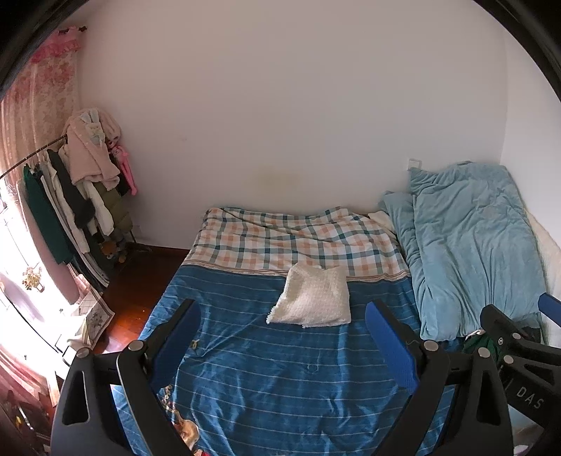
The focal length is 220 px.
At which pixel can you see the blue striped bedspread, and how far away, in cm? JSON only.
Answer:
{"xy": [281, 379], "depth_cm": 56.7}

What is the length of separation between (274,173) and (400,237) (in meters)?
0.76

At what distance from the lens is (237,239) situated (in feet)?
3.64

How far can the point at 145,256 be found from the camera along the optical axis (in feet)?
5.38

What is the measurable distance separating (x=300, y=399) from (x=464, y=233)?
3.227 feet

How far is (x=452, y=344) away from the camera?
0.57m

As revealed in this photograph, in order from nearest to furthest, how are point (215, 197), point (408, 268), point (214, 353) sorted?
point (214, 353) < point (408, 268) < point (215, 197)

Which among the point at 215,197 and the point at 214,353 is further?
the point at 215,197

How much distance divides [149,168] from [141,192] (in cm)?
22.5

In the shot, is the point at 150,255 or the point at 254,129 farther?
the point at 150,255

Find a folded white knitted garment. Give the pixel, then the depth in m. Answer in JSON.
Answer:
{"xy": [312, 298], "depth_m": 0.726}

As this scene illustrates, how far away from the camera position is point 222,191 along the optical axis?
1.26 meters

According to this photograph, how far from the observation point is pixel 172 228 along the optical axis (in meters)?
1.49

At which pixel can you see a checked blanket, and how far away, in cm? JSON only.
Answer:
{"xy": [298, 242], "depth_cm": 107.4}

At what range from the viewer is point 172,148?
1.09m

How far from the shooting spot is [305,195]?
1.23 meters

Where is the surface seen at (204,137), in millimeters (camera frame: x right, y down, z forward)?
(-444, -569, 1053)

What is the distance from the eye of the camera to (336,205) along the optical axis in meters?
1.24

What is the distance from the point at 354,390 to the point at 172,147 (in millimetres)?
1466

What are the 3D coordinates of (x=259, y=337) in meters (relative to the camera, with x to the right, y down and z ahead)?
(-0.087, 0.342, 0.694)

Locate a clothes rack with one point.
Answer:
(70, 196)
